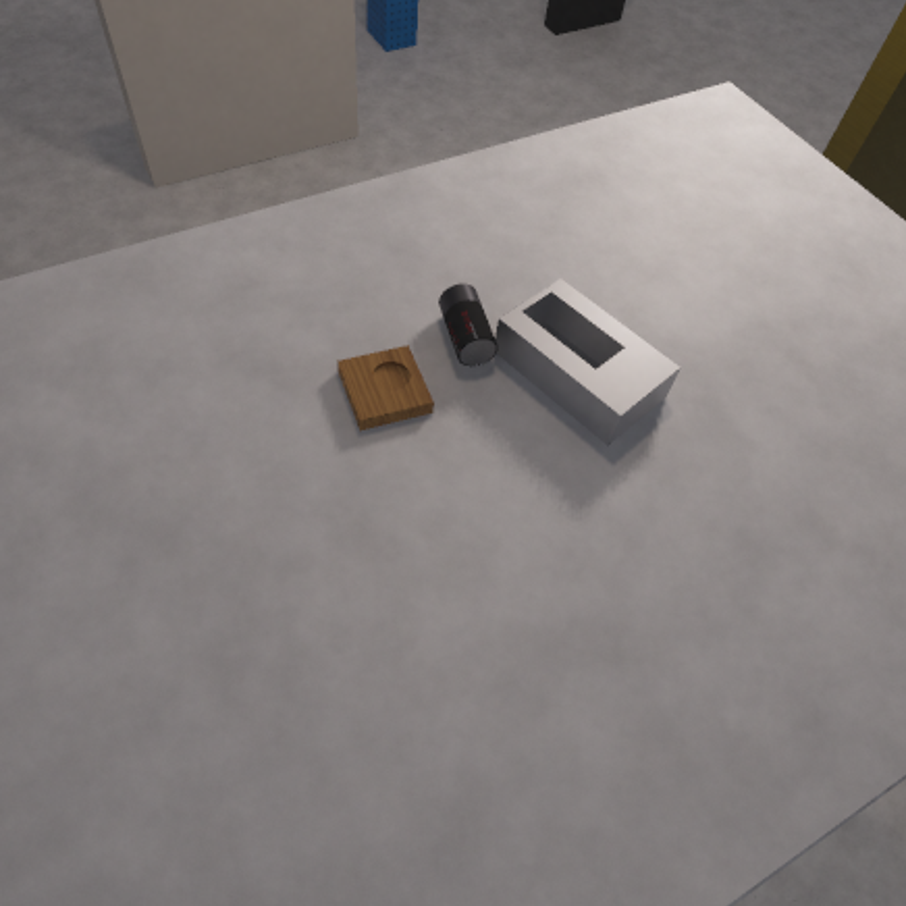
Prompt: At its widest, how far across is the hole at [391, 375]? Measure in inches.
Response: 1.2 in

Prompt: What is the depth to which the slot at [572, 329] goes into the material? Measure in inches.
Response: 1.3 in

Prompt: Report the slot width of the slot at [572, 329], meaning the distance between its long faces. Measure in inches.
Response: 1.4 in

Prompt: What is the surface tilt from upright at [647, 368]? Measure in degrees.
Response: 90 degrees

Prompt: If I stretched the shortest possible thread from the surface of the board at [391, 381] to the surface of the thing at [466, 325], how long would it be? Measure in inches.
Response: 1.3 in

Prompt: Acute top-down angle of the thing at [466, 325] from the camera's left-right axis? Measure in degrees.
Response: 75 degrees

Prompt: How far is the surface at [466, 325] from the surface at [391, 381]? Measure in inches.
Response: 2.9 in

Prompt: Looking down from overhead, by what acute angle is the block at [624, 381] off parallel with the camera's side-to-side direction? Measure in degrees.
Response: 47 degrees

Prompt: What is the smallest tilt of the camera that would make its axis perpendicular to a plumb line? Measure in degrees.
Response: 55 degrees

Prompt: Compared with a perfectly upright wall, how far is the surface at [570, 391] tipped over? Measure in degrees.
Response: 1 degree

